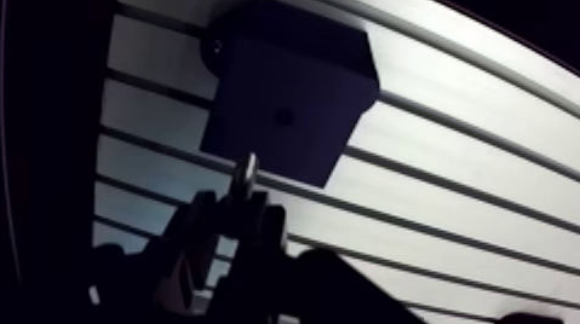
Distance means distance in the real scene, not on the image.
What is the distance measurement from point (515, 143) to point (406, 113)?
0.092m

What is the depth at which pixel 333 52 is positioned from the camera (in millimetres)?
234

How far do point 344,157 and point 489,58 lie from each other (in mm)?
127

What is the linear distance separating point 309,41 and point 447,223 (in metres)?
0.215

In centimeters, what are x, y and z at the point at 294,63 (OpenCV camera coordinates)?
(0.2, -4.8, 22.2)

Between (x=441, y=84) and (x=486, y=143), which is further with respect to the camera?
(x=486, y=143)

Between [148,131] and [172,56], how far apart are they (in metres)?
0.066

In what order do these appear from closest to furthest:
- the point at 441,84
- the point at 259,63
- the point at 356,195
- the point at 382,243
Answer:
the point at 259,63 < the point at 441,84 < the point at 356,195 < the point at 382,243

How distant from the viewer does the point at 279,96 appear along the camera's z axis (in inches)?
9.17

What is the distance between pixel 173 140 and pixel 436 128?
0.192m

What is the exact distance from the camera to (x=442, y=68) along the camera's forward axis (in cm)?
29.1

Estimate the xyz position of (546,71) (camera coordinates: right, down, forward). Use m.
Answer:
(0.179, -0.064, 0.285)

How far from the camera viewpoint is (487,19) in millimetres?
287

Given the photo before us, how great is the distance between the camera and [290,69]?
0.224m

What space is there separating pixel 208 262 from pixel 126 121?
8.09 inches

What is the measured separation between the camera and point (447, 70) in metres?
0.292

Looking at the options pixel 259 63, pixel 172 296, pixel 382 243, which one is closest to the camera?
pixel 172 296

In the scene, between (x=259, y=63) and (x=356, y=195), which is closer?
(x=259, y=63)

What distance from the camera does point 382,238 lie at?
38.7cm

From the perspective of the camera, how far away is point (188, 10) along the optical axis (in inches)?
10.96

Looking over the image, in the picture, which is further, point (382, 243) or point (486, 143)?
point (382, 243)

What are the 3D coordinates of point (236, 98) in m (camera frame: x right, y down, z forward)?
(-0.027, -0.032, 0.235)

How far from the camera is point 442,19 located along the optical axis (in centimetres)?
27.2
